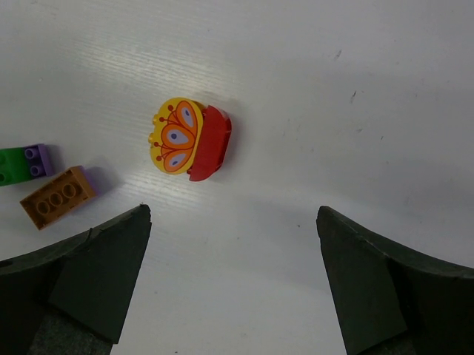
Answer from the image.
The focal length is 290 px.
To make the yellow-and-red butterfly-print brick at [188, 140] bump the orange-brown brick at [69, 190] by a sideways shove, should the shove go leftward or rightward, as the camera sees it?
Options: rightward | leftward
leftward
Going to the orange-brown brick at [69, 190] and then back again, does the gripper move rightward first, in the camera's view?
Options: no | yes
no
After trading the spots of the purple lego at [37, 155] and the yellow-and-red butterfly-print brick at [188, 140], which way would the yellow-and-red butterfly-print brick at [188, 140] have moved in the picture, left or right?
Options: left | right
left
